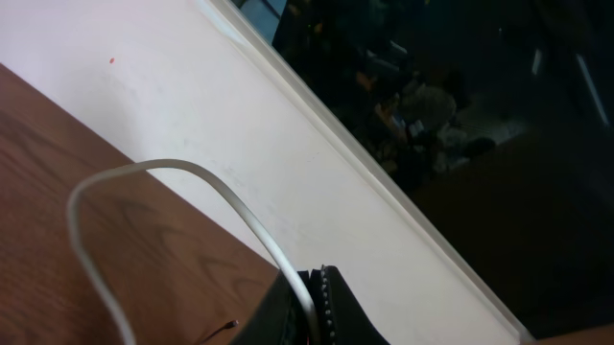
(1) Is the point at (57, 292) nearer to the camera than the point at (156, 140), or the other way round? Answer in a sentence.
Solution: Depth-wise, of the point at (156, 140) and the point at (57, 292), the nearer is the point at (57, 292).
(2) How far does the point at (159, 34) lie from the point of view of this shot (centimeters)? Answer in a sentence.
Solution: The range from the camera to the point at (159, 34) is 50.1 centimetres.
(3) Determine whether the point at (327, 241) is located at a distance greater than 100 centimetres from the camera. Write 1 for yes and 0 for no.
Solution: 0
